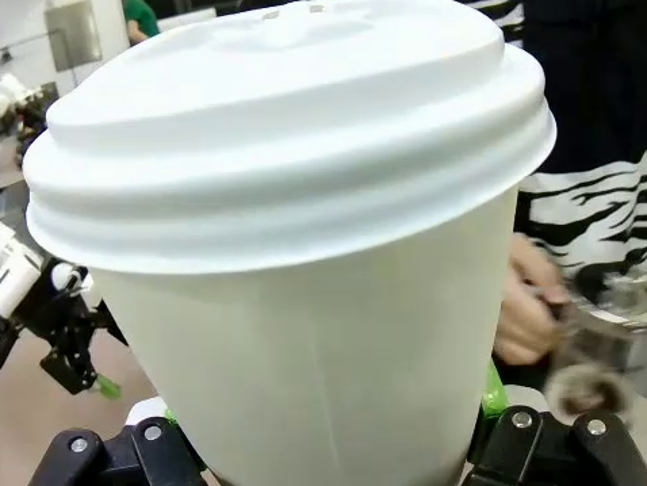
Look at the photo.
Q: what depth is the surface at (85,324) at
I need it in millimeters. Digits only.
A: 552
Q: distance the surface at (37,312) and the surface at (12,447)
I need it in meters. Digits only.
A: 0.277
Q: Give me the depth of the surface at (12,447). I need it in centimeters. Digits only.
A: 58.1
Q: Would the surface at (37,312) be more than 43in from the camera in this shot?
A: nope
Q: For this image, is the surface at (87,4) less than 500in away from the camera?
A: yep
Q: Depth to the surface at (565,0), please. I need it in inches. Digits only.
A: 14.9
